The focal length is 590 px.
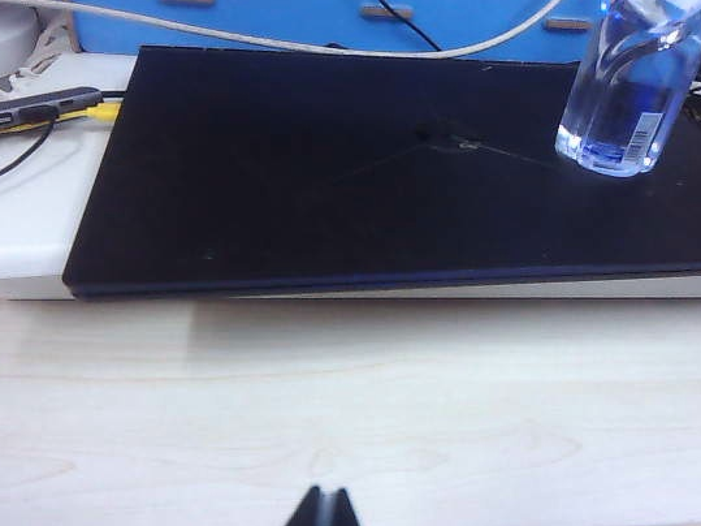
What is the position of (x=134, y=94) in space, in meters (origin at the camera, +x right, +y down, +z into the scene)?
(-0.124, -0.097, 0.349)

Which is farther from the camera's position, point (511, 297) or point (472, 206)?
point (511, 297)

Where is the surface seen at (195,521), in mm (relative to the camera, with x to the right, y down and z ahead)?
(-61, 102, 238)

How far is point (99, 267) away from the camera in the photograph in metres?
0.23

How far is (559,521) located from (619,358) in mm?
113

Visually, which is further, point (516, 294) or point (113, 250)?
point (516, 294)

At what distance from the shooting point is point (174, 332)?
318mm

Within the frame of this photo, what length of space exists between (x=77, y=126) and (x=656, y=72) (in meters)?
0.34

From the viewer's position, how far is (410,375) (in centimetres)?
30.3

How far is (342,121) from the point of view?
342mm

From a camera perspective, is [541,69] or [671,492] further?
[541,69]

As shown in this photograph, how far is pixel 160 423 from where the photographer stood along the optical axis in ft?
0.90

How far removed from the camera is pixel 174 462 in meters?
0.26

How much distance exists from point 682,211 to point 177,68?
30.8cm

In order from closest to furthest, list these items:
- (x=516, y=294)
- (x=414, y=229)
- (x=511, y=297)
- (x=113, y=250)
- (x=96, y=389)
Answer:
(x=113, y=250), (x=414, y=229), (x=96, y=389), (x=516, y=294), (x=511, y=297)

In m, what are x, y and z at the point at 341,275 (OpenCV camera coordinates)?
(-0.004, 0.005, 0.234)

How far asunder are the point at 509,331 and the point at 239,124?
0.625 ft

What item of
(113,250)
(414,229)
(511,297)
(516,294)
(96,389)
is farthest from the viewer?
(511,297)

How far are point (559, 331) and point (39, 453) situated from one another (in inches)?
10.48

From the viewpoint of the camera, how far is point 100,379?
0.958ft

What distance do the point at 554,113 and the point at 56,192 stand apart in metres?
0.30

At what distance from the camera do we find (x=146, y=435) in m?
0.27

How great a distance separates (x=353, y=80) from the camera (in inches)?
15.43
